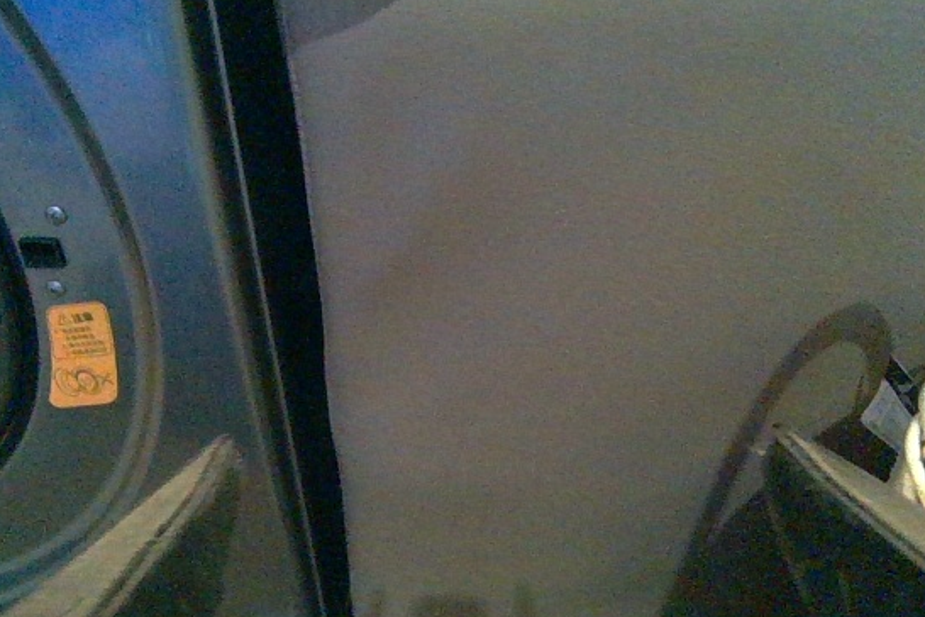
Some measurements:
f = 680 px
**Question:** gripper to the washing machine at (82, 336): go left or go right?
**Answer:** left

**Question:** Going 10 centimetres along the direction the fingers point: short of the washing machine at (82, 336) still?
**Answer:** yes

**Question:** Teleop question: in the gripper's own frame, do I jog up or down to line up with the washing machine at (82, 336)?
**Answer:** down

